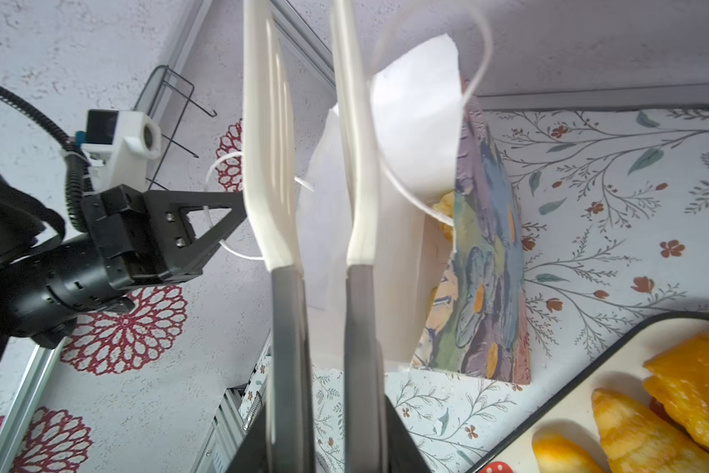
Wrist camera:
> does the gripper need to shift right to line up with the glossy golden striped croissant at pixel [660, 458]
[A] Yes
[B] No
A
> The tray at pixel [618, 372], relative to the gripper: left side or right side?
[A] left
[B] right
B
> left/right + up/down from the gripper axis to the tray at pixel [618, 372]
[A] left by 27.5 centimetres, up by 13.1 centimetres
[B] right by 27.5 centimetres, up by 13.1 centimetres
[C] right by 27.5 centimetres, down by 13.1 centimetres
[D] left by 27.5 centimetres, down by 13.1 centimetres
C
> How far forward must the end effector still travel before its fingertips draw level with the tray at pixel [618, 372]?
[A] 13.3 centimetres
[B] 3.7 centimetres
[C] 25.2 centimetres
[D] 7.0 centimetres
A
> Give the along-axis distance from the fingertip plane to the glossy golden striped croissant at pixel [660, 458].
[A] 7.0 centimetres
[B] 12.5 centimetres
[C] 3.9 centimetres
A
